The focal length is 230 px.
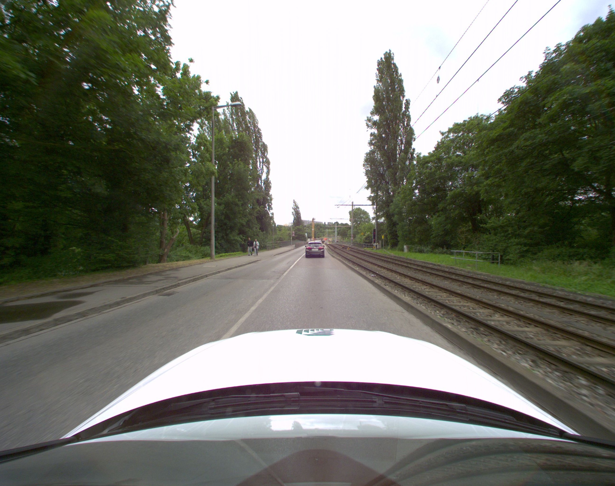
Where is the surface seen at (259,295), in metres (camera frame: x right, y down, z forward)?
(-1.55, 1.56, 6.80)

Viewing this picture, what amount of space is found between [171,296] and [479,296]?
32.7 feet

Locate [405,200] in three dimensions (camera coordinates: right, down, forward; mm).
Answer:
(11843, -5185, 29084)

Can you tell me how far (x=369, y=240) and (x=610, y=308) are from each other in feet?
134

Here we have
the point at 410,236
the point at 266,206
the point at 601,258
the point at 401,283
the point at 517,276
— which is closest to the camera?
the point at 401,283

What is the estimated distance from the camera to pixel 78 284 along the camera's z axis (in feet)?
23.8

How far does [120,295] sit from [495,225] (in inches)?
929

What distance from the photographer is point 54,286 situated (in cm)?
688

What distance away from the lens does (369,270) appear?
45.4ft

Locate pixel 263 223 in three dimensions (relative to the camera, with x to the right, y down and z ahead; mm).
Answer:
(-9364, -3526, 44434)

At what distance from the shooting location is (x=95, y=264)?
9.80 metres

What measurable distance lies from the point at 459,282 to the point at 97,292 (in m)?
13.4

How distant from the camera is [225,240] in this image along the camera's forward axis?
2809 cm

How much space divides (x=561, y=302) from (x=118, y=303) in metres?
13.2

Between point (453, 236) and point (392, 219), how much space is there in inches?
530

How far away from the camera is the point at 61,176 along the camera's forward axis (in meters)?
7.72

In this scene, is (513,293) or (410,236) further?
(410,236)

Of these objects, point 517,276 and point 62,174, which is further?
point 517,276

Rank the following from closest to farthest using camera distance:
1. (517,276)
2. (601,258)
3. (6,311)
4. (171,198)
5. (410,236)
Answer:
(6,311) → (171,198) → (517,276) → (601,258) → (410,236)

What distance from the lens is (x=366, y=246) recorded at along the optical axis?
157ft

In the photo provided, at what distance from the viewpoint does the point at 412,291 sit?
825 centimetres

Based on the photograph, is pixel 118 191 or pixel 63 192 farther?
pixel 118 191

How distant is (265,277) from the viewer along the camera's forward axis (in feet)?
33.0
